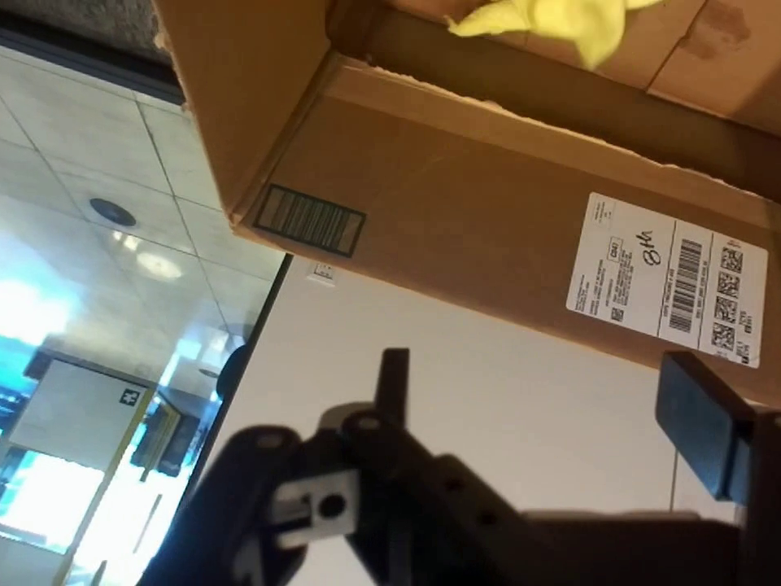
What is the real-world size of the small white label at <668, 277> at its longest?
147 mm

Tell me the distance from the viewpoint to the yellow cloth.
427 mm

